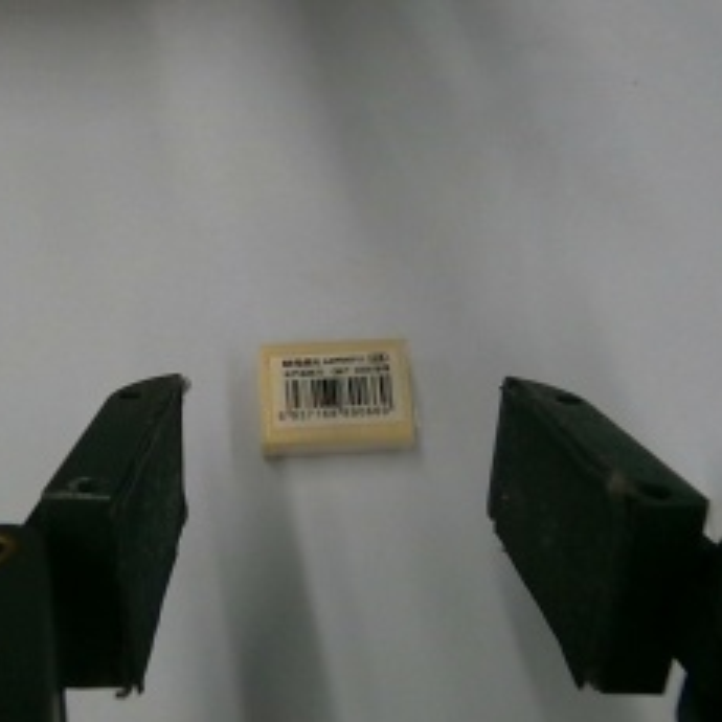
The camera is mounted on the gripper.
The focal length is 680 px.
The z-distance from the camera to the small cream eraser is fifteen centimetres.
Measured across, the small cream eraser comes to three centimetres.
